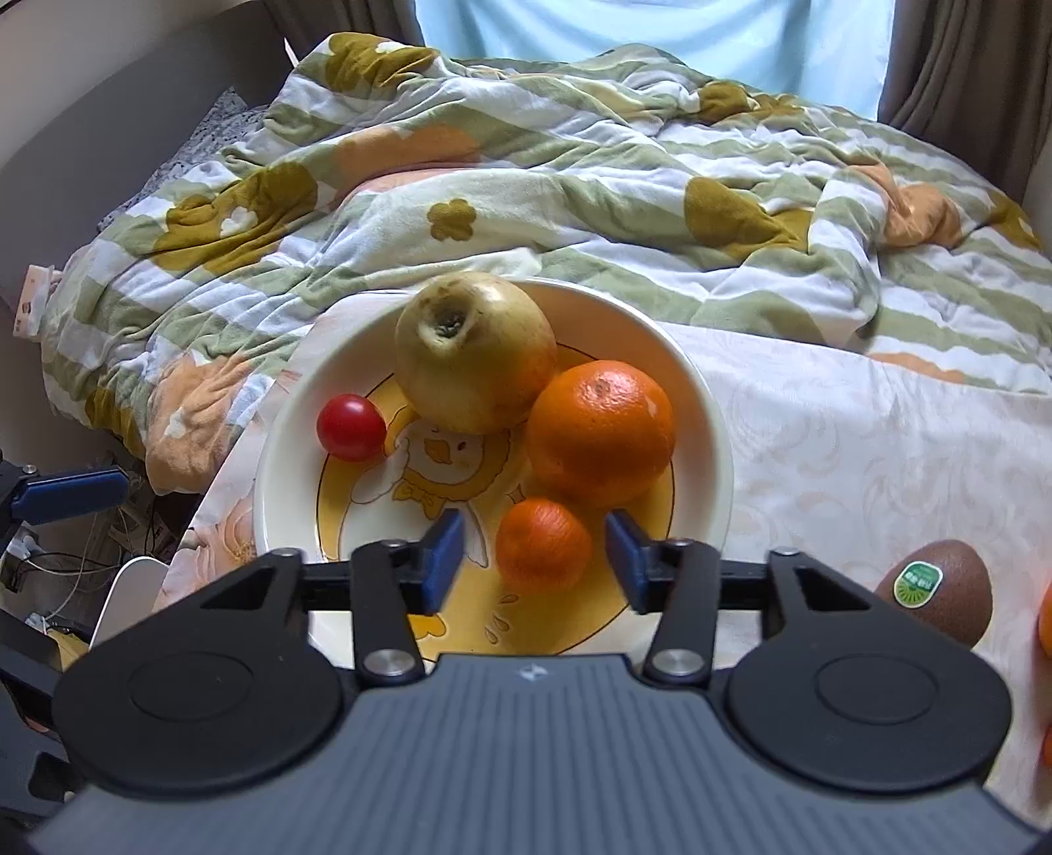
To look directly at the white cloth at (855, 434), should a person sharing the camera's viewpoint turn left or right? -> right
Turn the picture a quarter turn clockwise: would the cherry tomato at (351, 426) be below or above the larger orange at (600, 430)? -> above
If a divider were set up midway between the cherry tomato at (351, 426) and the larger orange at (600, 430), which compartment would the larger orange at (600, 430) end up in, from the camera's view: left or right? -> right
